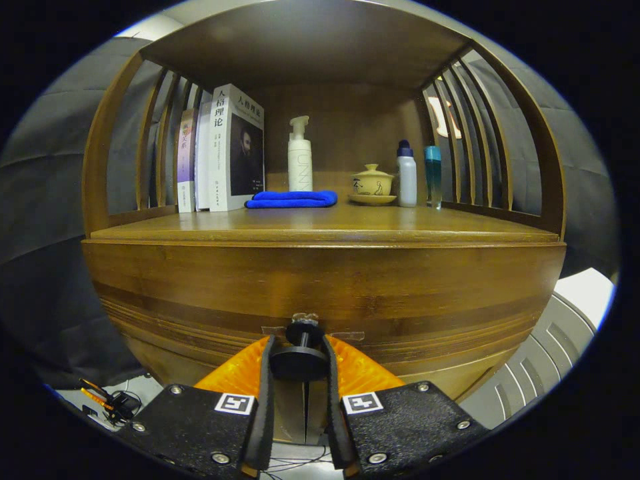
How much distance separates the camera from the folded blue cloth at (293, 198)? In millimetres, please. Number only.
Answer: 350
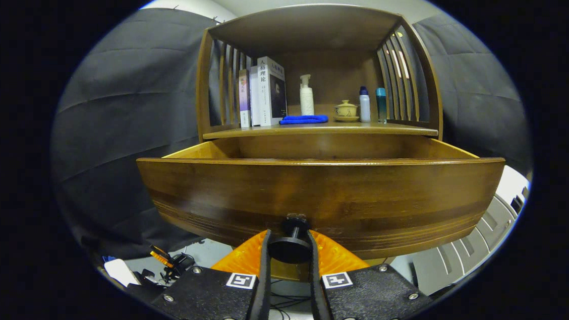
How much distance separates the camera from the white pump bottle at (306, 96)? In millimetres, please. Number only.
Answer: 532
